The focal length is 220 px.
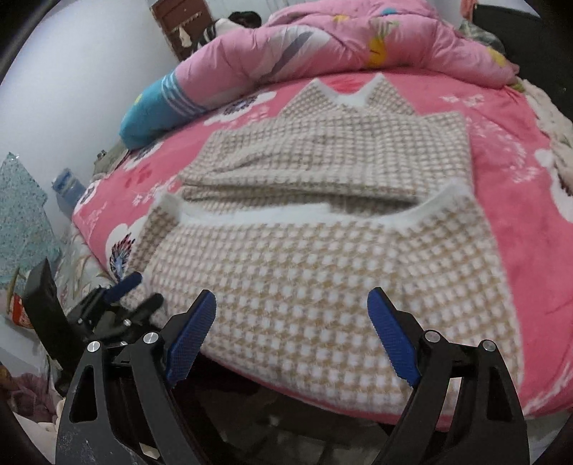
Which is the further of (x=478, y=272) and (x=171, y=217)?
(x=171, y=217)

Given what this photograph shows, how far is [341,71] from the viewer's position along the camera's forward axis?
1.666 ft

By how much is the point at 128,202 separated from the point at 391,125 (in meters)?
0.547

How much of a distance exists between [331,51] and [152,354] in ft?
2.292

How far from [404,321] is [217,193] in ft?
0.847

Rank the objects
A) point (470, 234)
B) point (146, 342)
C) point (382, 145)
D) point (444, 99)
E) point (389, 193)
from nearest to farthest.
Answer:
point (146, 342), point (470, 234), point (389, 193), point (382, 145), point (444, 99)

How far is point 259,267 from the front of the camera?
0.616ft

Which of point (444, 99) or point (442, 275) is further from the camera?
point (444, 99)

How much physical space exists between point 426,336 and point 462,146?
0.801 ft

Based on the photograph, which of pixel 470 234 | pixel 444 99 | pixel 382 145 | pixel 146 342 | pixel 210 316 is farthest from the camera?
pixel 444 99

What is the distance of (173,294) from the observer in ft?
0.663

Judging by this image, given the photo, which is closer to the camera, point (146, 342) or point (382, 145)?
point (146, 342)

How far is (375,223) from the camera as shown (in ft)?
0.598

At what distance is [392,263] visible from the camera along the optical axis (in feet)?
0.511

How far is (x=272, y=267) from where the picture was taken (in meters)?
0.183

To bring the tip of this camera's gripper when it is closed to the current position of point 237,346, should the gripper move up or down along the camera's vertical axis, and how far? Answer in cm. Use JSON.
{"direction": "down", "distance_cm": 5.2}

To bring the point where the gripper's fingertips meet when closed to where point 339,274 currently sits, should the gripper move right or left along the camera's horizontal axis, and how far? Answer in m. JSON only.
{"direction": "right", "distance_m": 0.034}

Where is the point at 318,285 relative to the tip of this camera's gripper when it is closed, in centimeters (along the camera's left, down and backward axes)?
(-1.8, 0.1, -3.2)

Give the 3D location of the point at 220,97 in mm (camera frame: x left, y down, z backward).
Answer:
(242, -462, -604)

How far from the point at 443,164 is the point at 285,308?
22.2 centimetres

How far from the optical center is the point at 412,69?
1.476 ft

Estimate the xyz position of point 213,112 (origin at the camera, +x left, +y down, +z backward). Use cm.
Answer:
(25.9, -40.5, -61.6)

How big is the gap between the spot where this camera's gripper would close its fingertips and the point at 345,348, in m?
0.051

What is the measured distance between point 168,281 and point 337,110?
0.363m

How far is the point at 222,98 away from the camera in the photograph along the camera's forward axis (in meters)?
0.615

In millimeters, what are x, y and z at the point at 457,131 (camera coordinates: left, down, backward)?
(-219, -139, -210)

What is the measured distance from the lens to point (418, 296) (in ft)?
0.457
